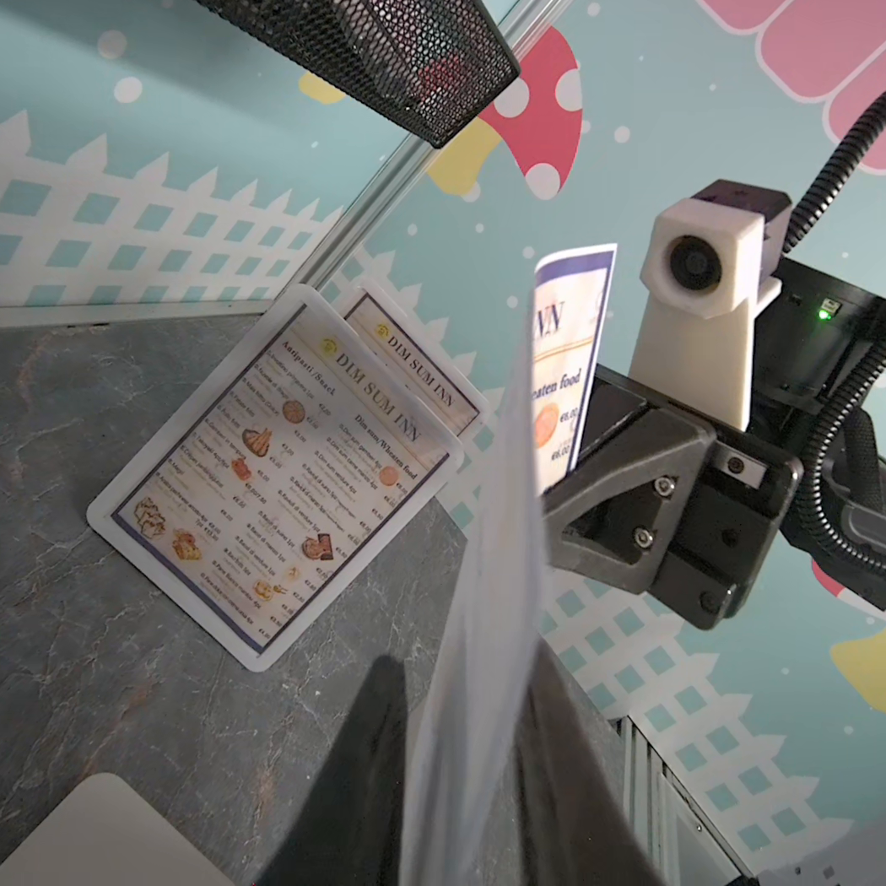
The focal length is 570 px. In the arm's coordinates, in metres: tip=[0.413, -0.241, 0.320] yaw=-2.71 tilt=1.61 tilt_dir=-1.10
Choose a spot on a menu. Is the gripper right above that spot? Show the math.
Menu: at (306, 455)
Spot straight below the gripper: below the picture
Offset right in the picture ≈ 0.015 m
Offset up in the picture ≈ 0.277 m
Picture right, in the arm's axes = (cos(yaw), sin(yaw)) = (cos(-2.71), sin(-2.71)) = (-0.908, -0.418)
Picture up, in the arm's axes = (-sin(yaw), cos(yaw)) = (0.418, -0.908)
Move = offset right × picture right + offset up × picture up = 0.015 × (-0.908, -0.418) + 0.277 × (0.418, -0.908) = (0.102, -0.258) m
Target = tip + move = (0.413, -0.241) + (0.102, -0.258) = (0.515, -0.499) m
Length of the move = √(0.102² + (-0.258)²) = 0.277 m
Lined up (within 0.02 m)? 0.277 ≥ 0.02, so no
